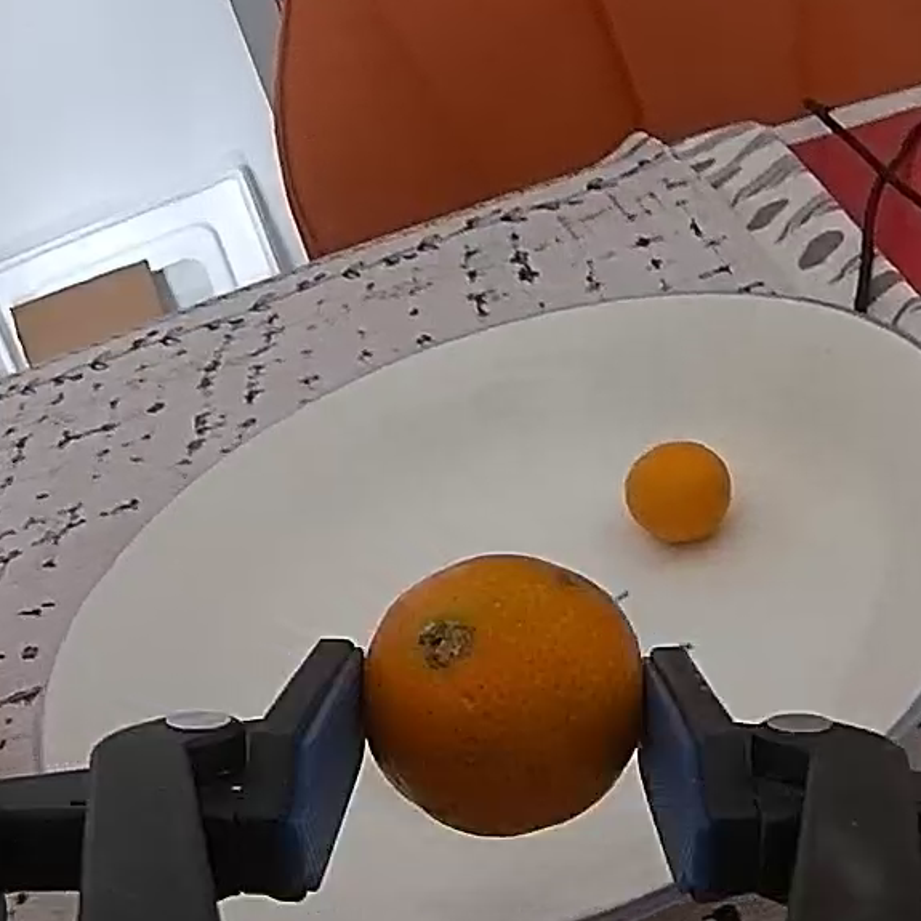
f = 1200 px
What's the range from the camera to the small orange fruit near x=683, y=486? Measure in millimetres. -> 263mm
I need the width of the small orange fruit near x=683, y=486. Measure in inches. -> 0.9in
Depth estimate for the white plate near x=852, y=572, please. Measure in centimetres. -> 23.1cm
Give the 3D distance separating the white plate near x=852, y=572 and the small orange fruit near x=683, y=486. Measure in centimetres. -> 4.7cm
